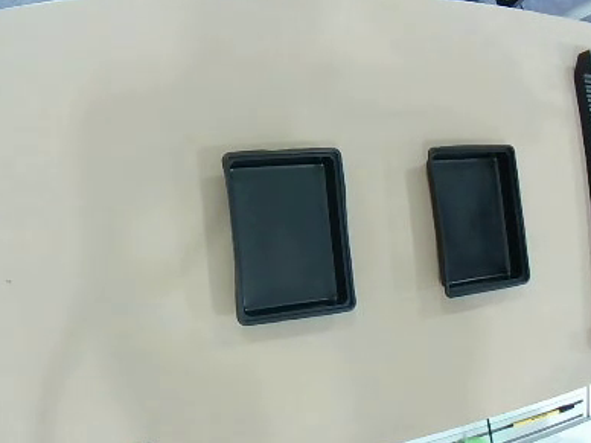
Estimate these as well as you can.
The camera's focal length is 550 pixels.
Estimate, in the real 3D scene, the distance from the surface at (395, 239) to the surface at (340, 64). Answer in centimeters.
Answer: 23.1 cm.
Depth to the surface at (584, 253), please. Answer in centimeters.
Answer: 76.6 cm.
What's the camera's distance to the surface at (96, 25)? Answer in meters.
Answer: 0.593 m.
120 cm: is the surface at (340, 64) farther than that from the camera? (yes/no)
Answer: No.
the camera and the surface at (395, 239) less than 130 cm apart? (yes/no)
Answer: Yes.
